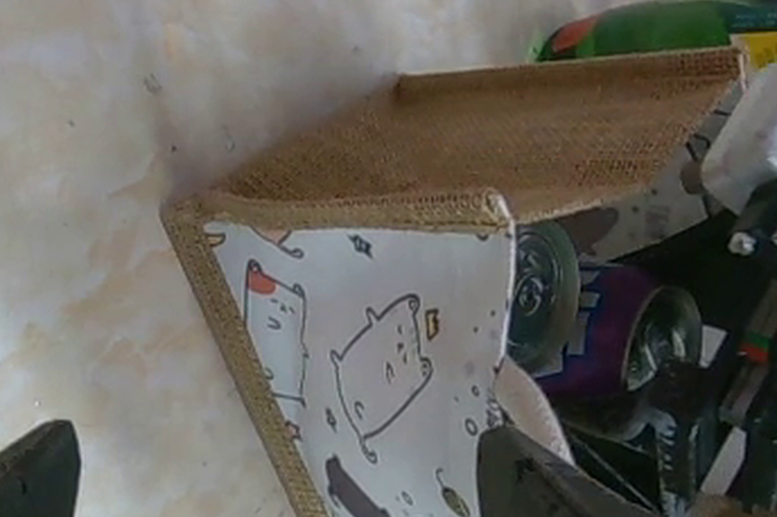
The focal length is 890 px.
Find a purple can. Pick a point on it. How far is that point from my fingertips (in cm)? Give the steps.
Where the fingertips would meet: at (279, 449), depth ≈ 14.9 cm
Purple can: at (635, 321), depth ≈ 30.8 cm
Forward = object depth − fingertip depth = 30.8 − 14.9 = 15.9 cm
Right of the fingertips ≈ 12.6 cm
Down from the fingertips ≈ -2.4 cm
Straight-line distance = √(forward² + right² + down²) = √(15.9² + 12.6² + (-2.4)²) = 20.4 cm
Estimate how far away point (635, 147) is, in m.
0.266
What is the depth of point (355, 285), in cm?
27.8
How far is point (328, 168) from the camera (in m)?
0.343
